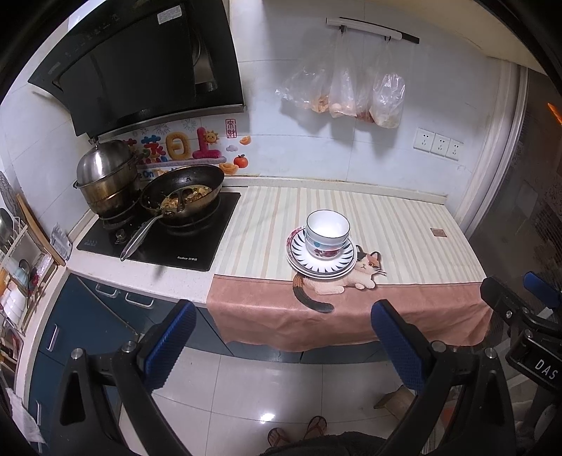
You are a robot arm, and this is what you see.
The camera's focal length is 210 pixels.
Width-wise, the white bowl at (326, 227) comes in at 11.1 cm.
